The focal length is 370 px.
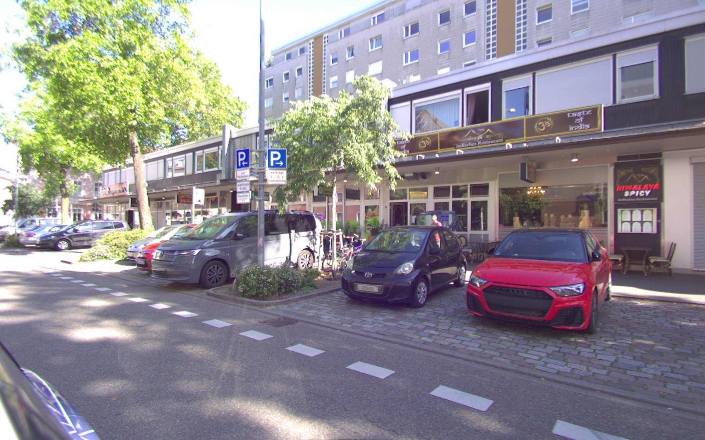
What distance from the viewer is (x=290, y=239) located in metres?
10.8

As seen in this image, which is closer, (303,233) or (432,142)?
(303,233)

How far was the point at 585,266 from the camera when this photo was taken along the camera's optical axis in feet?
17.0

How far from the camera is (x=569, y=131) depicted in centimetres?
1009

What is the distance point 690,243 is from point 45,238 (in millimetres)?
28299

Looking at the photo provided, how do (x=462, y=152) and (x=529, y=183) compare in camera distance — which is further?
(x=462, y=152)

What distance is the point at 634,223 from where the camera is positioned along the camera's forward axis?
10.7m

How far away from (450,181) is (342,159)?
5.94 metres

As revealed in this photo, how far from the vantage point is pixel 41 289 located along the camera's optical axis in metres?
8.98

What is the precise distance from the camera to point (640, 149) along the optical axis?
409 inches

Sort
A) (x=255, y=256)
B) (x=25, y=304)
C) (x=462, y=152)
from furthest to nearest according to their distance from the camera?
1. (x=462, y=152)
2. (x=255, y=256)
3. (x=25, y=304)

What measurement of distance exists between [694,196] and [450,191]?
6.96m

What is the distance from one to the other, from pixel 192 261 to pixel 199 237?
94cm

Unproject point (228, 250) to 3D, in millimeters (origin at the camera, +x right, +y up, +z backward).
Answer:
(-2953, -765, -9174)

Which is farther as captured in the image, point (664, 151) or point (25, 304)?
point (664, 151)

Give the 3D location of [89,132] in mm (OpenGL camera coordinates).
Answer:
(-11057, 3582, -15720)

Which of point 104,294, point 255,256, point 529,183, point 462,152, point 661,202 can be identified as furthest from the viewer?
point 462,152

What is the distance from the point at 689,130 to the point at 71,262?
21.3 m

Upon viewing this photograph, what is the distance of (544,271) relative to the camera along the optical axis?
5191 mm

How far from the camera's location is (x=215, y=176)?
2511cm

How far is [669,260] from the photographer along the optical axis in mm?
9391

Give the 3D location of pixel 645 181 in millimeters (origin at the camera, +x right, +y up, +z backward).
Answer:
(8659, 1047, -10635)

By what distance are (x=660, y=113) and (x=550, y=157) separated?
2.93 m
